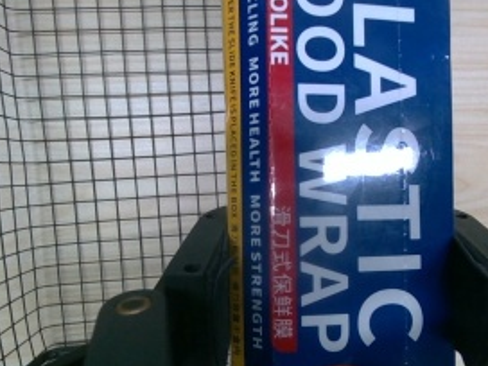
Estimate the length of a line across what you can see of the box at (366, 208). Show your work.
Actual size ≈ 4.8 cm
Opposite edges: (228, 211), (450, 207)
Size in pixels = √((450 - 228)² + (211 - 207)²) = 222 px
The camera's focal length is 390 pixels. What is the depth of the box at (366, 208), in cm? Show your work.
Distance = focal length × actual size / size in pixels = 390 × 4.8 / 222 = 8.4 cm
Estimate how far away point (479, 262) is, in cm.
7.6
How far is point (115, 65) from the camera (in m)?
0.24
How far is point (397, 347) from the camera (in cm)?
8.0
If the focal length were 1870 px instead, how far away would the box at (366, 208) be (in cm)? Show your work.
Distance = focal length × actual size / size in pixels = 1870 × 4.8 / 222 = 40.4 cm
